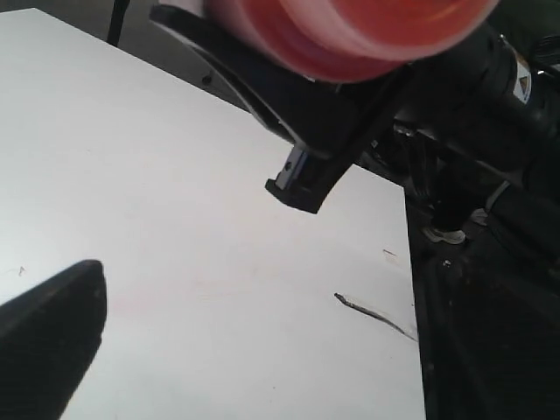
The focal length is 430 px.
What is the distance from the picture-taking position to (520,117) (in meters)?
0.208

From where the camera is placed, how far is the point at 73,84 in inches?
22.32

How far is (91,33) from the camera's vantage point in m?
2.569

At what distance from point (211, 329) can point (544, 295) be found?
0.953ft

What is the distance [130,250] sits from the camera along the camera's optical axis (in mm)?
380

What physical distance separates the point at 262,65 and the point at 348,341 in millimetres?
316

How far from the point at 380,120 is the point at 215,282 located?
0.259 m

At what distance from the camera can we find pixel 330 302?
0.429 m

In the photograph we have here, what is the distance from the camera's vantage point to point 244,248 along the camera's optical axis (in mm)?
443

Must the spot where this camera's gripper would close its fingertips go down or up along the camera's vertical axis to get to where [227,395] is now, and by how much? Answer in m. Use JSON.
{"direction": "down", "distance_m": 0.113}

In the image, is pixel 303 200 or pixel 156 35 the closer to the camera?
pixel 303 200

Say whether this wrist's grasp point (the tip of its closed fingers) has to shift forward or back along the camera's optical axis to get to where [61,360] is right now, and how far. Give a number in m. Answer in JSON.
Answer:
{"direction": "back", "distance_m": 0.021}

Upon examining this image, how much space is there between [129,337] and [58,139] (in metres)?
0.254

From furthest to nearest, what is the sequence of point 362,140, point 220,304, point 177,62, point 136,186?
point 177,62 → point 136,186 → point 220,304 → point 362,140

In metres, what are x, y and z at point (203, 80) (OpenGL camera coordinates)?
(-0.470, 0.697, -2.719)

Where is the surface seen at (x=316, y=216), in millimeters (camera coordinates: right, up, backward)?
(49, -33, -548)

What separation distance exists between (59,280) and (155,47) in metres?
2.962

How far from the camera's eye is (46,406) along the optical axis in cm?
9.3

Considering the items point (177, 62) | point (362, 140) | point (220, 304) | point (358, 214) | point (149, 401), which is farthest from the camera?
point (177, 62)

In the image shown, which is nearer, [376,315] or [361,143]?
[361,143]

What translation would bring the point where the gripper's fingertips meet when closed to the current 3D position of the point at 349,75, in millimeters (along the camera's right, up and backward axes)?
(20, 66, -9)

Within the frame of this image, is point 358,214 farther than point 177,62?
No

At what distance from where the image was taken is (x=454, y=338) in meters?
0.431

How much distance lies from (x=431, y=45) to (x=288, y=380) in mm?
297

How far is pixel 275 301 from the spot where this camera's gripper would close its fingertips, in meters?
0.288

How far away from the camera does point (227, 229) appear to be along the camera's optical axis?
0.455 metres

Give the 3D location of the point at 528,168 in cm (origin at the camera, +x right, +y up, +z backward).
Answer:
(13.5, 1.2, -23.5)
